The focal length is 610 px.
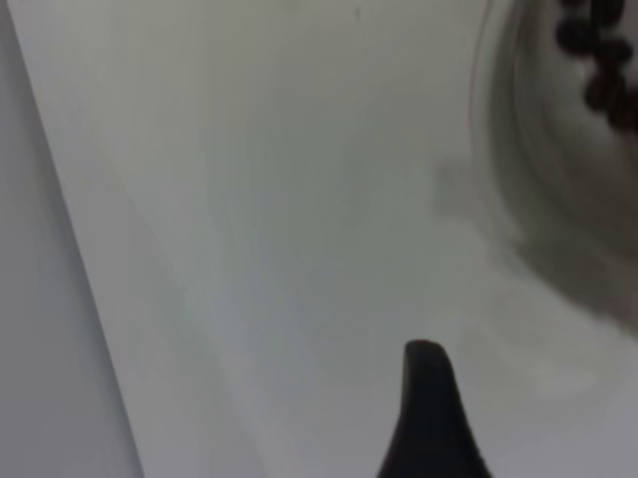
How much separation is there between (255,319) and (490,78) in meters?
0.169

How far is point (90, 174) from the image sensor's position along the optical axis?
12.50 inches

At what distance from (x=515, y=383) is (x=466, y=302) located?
42mm

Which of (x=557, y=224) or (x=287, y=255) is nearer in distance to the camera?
(x=557, y=224)

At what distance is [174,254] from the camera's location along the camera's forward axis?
1.039 ft

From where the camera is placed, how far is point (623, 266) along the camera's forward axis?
0.697ft

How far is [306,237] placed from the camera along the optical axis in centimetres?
26.8

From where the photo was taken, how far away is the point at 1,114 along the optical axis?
0.318 meters

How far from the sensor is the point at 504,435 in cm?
27.0

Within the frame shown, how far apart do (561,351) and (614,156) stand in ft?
0.262

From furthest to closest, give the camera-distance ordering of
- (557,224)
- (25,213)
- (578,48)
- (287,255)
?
1. (25,213)
2. (287,255)
3. (557,224)
4. (578,48)

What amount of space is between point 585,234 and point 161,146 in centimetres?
18.5

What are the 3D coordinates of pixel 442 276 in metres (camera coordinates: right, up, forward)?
(0.047, -0.012, 0.245)

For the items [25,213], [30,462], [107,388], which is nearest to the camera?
[25,213]

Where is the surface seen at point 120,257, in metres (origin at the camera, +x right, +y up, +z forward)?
(-0.114, -0.006, 0.339)

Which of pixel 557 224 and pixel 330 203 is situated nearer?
pixel 557 224

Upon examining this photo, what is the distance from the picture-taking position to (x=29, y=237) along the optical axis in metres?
0.352

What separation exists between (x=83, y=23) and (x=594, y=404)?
0.266 meters

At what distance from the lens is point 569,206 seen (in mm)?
211

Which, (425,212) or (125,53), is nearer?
(425,212)

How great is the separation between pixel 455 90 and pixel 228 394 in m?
0.224

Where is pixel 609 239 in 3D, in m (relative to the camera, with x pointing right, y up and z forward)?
(0.097, 0.002, 0.210)

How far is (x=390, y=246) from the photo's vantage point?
0.250 m
